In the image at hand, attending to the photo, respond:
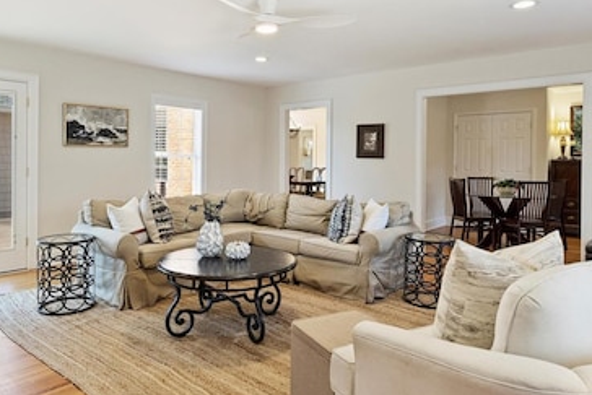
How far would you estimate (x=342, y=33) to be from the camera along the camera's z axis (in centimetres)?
420

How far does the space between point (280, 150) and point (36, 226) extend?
12.0ft

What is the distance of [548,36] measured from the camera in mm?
4301

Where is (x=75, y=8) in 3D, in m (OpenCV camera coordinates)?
(-1.73, -1.49, 3.47)

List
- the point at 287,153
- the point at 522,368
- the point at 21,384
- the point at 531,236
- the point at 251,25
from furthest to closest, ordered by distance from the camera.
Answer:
the point at 287,153 → the point at 531,236 → the point at 251,25 → the point at 21,384 → the point at 522,368

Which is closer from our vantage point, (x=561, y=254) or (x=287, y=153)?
(x=561, y=254)

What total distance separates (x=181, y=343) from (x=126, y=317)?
712 millimetres

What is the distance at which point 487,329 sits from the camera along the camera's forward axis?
1.46 metres

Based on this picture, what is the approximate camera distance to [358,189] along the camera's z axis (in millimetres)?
6502

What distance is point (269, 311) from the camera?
366 cm

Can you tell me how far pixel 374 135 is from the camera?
623cm

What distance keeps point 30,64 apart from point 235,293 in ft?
11.0

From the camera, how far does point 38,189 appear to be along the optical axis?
4.86 m

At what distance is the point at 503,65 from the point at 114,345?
4.67 metres

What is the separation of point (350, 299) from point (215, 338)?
137 centimetres

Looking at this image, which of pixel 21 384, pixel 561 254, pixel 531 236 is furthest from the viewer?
pixel 531 236

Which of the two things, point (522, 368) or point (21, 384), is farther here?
point (21, 384)

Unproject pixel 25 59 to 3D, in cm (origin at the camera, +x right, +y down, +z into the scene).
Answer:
(-283, -145, 464)

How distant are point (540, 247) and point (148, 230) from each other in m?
3.24

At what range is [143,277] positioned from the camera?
12.4 ft

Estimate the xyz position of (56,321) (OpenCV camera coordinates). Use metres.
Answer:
(-1.77, 0.90, 3.43)

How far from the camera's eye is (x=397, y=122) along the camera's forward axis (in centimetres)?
599

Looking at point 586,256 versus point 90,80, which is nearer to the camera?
point 586,256
